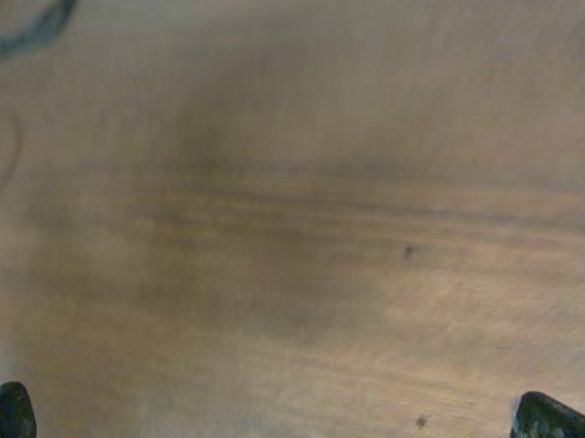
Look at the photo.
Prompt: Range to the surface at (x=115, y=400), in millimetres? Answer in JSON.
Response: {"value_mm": 297}

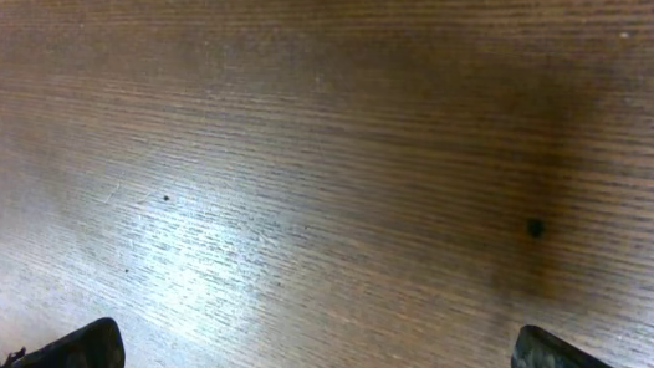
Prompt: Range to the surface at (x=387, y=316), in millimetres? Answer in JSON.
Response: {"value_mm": 132}

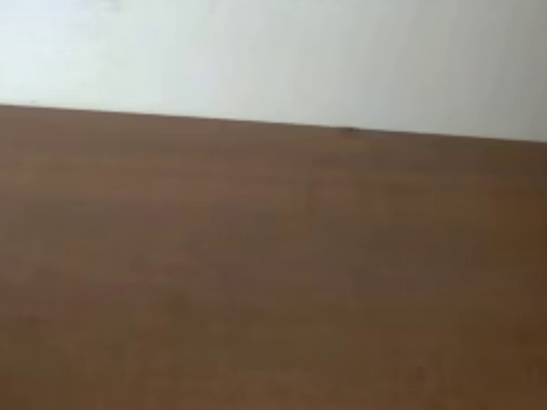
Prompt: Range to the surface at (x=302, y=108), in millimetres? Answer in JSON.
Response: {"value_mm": 630}

